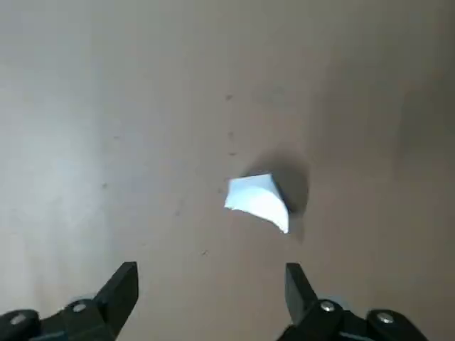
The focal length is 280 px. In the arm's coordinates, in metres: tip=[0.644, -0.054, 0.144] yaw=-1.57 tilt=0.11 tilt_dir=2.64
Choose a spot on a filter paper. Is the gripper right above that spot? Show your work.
Filter paper: pixel (259, 201)
Going straight down, the gripper lands at: (227, 195)
Gap right in the picture: about 0.033 m
Gap up in the picture: about -0.001 m
Picture right, in the arm's axes = (cos(yaw), sin(yaw)) = (cos(-1.57), sin(-1.57)) = (0.001, -1.000)
Picture up, in the arm's axes = (-sin(yaw), cos(yaw)) = (1.000, 0.001)
Move = gap right * picture right + gap up * picture up = 0.033 * (0.001, -1.000) + (-0.001) * (1.000, 0.001) = (-0.001, -0.033) m
Target = tip + move = (0.644, -0.054) + (-0.001, -0.033) = (0.643, -0.087) m
Length of the move = sqrt((-0.001)^2 + (-0.033)^2) = 0.033 m
Lined up (within 0.02 m)? 0.033 >= 0.02, so no
